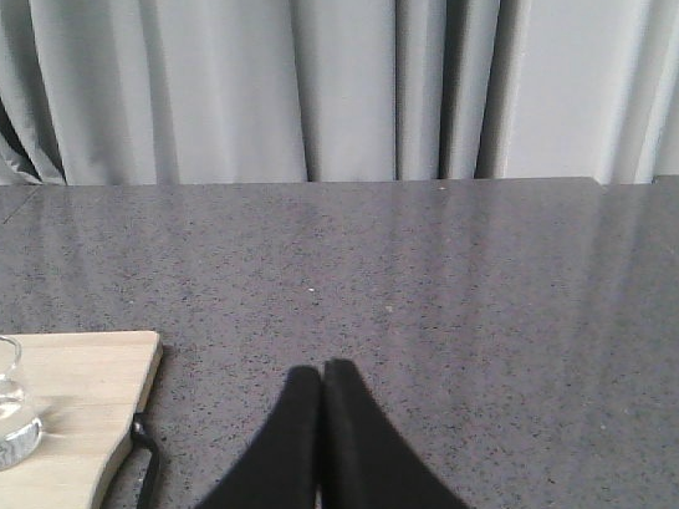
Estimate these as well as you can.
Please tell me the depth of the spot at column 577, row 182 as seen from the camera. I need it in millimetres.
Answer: Around 743 millimetres.
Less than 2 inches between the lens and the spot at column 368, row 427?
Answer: No.
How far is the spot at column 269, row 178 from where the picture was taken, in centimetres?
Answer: It's 75 centimetres away.
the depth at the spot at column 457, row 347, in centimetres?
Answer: 47 centimetres, roughly.
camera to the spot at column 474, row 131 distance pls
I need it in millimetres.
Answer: Around 733 millimetres.
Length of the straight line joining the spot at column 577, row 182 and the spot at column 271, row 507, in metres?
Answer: My estimate is 0.74 metres.
